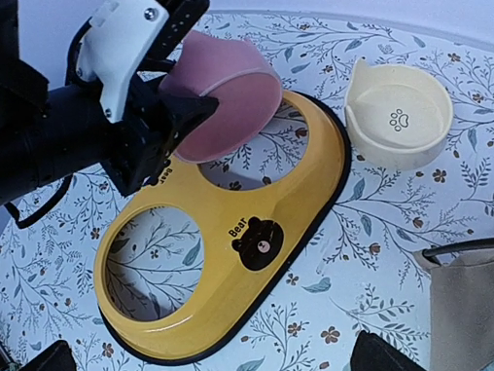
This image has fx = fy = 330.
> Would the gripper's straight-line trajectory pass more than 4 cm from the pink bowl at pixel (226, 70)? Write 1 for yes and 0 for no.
1
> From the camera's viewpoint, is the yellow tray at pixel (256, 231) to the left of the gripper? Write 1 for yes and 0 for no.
0
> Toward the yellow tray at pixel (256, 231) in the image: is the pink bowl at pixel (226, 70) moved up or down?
down
